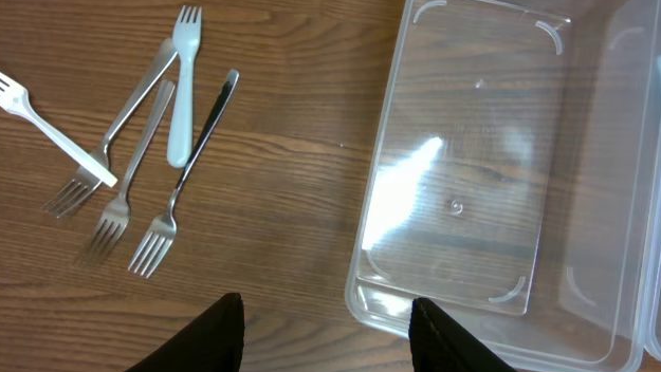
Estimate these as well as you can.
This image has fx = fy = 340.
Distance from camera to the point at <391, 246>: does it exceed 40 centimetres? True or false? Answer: false
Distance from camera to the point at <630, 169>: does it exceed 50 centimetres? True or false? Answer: false
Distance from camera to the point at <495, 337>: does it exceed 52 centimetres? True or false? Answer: false
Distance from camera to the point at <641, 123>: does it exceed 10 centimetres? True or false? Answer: true
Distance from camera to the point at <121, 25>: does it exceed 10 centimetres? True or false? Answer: true
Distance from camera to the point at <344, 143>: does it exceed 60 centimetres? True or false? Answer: false
